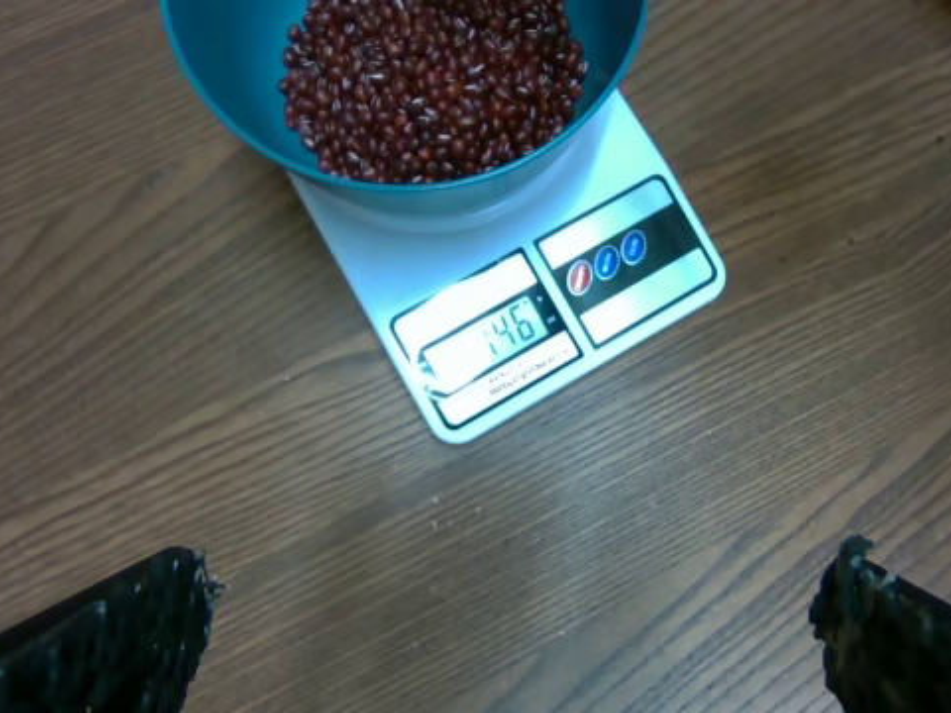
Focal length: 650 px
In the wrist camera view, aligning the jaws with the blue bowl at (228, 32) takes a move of 4.5 in left and 3.0 in up.
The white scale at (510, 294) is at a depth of 11.3 in.
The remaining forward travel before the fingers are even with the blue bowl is 8.1 in.
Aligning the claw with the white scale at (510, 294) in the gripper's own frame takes 0.2 in left and 1.1 in down.
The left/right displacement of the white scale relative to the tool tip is 0.2 in left.
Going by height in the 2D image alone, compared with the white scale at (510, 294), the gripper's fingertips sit lower.
